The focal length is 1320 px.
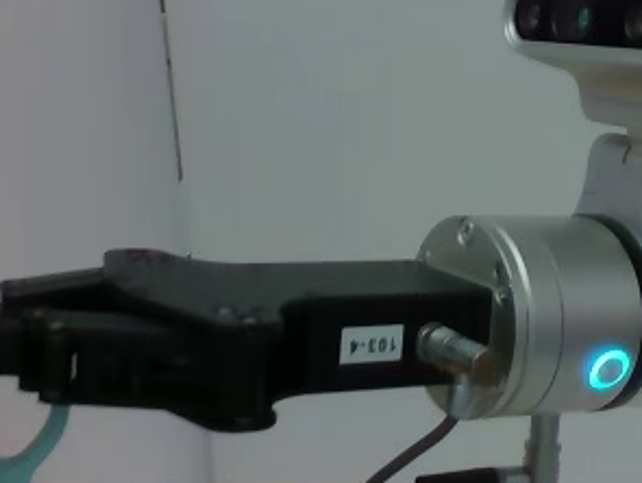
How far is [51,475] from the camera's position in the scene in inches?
28.52

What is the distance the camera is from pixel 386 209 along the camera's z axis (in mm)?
847

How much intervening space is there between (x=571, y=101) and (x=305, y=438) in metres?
0.283

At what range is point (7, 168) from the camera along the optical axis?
0.706 metres

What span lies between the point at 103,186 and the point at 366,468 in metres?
0.252

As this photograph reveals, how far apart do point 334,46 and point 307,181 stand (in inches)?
3.51

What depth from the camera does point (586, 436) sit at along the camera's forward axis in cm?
82.2

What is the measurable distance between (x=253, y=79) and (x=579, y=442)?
31.3 cm

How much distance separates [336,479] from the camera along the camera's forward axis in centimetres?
87.9

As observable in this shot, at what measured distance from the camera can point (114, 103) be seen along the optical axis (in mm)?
819

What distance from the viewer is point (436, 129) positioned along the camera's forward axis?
2.725 ft

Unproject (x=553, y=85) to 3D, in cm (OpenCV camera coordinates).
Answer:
(14.2, -9.5, 80.3)

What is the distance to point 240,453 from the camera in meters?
0.899

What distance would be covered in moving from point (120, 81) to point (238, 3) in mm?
97

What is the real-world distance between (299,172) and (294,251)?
5.2 centimetres

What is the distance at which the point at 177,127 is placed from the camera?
2.915 ft

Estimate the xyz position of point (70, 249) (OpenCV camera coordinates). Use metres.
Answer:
(-0.142, 0.004, 0.760)

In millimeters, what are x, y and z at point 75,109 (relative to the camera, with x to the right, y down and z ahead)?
(-143, -77, 776)
